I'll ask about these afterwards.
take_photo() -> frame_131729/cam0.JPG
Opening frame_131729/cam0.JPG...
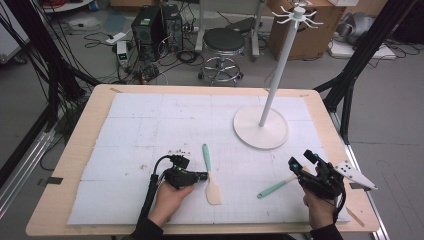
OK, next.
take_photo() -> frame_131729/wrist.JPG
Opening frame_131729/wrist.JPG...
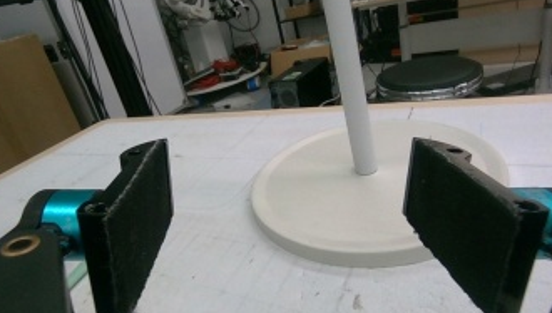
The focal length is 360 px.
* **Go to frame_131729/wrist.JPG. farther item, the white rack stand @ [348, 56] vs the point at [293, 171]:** The point at [293, 171]
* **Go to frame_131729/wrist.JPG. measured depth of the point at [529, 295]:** 0.201 meters
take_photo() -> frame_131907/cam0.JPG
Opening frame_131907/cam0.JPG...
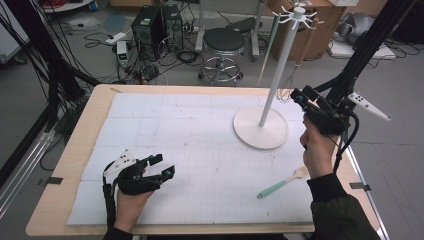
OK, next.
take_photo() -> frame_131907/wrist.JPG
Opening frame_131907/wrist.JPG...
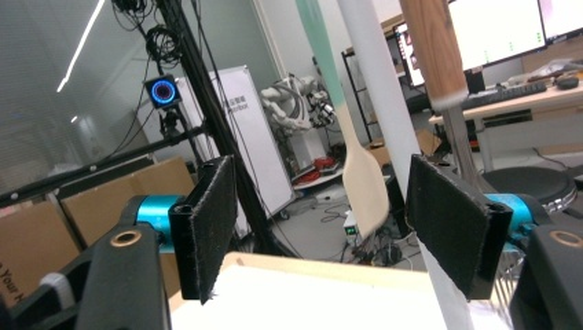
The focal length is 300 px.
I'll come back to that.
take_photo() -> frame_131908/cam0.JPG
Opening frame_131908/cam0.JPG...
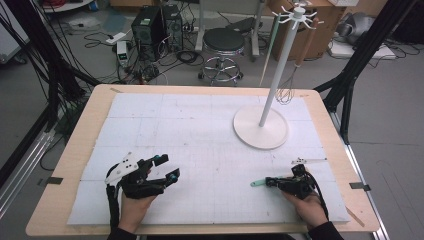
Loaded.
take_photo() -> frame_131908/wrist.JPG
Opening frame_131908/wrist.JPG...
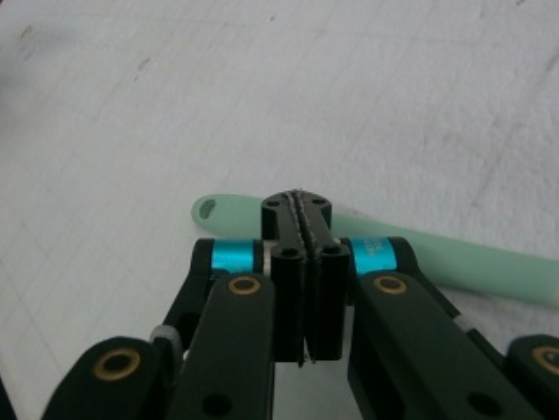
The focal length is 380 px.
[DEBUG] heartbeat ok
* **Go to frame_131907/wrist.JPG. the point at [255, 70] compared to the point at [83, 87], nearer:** The point at [83, 87]
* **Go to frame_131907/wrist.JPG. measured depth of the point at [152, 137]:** 2.621 meters
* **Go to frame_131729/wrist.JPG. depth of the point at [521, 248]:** 0.069 meters
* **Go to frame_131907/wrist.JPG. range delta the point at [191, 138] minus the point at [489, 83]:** -0.240 meters
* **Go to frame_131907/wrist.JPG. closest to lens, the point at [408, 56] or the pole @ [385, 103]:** The pole @ [385, 103]
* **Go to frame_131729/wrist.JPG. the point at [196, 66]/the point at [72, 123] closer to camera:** The point at [72, 123]
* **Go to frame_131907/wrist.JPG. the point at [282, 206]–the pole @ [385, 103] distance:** 2.603 meters
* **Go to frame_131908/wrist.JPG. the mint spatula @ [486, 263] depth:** 0.088 meters
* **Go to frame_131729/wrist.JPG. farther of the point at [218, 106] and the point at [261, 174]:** The point at [218, 106]
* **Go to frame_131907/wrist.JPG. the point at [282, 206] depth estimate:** 2.754 meters
